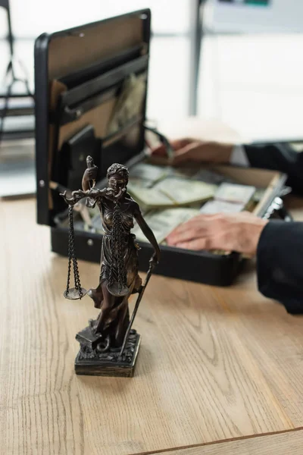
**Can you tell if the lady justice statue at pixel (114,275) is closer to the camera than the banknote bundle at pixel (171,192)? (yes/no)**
Yes

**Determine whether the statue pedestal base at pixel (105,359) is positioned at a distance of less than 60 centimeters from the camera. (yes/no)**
No

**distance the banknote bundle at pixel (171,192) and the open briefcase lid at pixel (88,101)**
About 204 millimeters, straight-line.

